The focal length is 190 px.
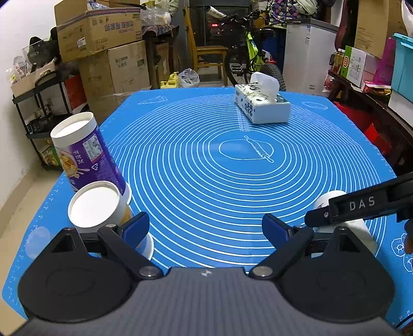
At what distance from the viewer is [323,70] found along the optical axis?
112.6 cm

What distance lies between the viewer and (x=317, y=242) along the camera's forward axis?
0.267 feet

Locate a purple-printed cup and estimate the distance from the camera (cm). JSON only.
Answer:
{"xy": [88, 152], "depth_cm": 17.1}

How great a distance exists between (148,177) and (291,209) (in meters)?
0.210

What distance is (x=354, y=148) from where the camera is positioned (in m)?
0.327

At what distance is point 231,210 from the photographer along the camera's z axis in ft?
0.764

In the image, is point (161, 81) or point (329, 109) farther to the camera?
point (161, 81)

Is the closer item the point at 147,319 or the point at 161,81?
the point at 147,319

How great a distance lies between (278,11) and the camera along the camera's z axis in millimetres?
1390

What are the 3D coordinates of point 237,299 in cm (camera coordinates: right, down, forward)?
(0.9, 3.8, 4.6)

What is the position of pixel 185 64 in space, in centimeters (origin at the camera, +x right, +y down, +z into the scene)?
(-24.1, -116.7, 191.9)

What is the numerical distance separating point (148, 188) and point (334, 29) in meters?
1.583

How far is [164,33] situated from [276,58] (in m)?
1.263

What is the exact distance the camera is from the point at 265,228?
135 millimetres

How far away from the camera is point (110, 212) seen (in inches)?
5.12

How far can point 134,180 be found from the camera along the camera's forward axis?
277 mm

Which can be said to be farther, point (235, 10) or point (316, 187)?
point (235, 10)

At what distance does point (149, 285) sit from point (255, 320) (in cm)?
3.3
